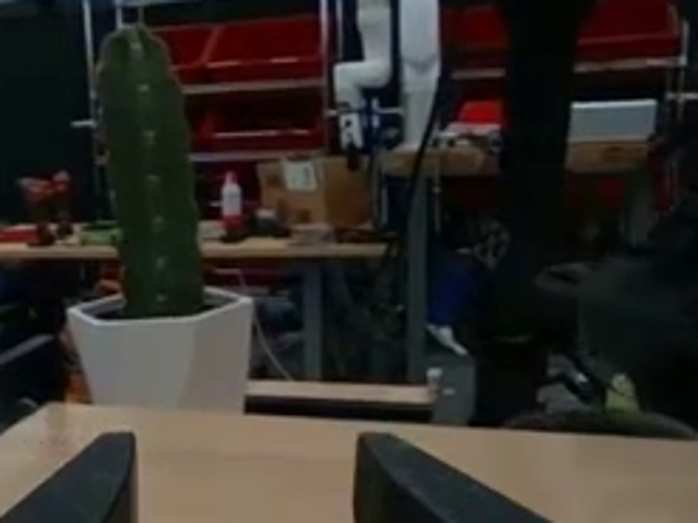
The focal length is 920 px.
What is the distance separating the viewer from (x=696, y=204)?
0.469 meters

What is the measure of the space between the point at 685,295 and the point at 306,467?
8.04 inches

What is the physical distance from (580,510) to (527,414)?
425 millimetres

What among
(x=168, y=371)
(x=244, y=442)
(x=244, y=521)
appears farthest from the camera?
(x=168, y=371)

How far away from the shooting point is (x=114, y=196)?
0.707 metres

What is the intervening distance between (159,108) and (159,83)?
0.80 inches

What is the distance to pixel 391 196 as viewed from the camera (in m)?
3.281

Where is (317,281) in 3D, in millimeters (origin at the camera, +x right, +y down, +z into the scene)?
(-123, 72, 3306)

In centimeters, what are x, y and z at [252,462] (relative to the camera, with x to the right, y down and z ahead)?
(-3.8, 7.9, 35.5)

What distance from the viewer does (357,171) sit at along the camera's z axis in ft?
10.893

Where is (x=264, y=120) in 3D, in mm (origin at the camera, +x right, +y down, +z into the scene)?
(-383, -613, 4041)

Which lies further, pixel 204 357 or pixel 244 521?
pixel 204 357

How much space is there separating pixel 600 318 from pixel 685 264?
57mm

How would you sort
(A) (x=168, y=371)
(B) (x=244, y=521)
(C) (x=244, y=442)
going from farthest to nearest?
(A) (x=168, y=371) → (C) (x=244, y=442) → (B) (x=244, y=521)

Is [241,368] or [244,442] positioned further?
[241,368]

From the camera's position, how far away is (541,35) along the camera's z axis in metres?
0.678

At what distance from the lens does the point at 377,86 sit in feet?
10.438

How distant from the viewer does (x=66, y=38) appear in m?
4.629

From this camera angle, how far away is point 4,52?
4.622 meters

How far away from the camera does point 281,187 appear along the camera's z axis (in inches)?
132.00

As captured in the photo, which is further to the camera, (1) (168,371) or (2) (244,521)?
(1) (168,371)

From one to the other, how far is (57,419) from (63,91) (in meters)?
4.552

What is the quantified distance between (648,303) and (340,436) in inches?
6.84
